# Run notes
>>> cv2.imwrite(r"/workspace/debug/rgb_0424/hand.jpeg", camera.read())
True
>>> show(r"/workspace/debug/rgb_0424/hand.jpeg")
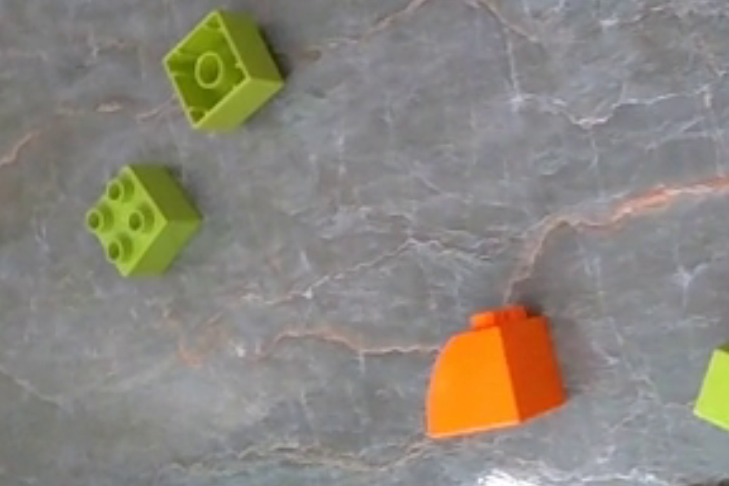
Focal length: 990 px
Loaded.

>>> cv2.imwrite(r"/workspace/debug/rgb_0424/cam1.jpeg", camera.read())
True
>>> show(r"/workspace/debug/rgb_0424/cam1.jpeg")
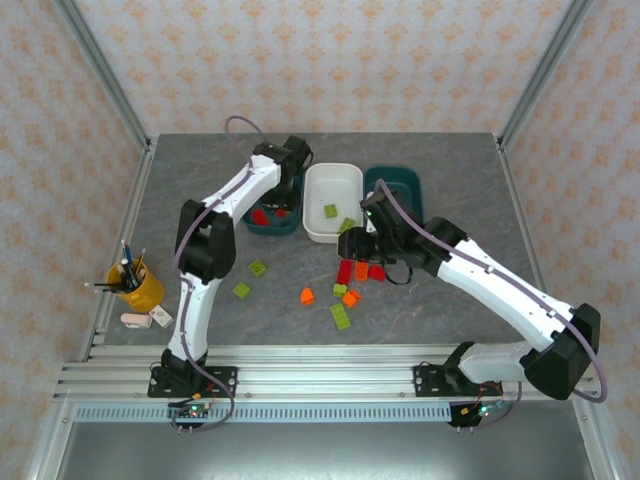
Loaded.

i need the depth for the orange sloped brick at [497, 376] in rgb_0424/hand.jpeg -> ~28.7 cm
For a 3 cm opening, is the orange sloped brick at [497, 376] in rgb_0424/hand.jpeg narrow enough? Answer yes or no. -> no
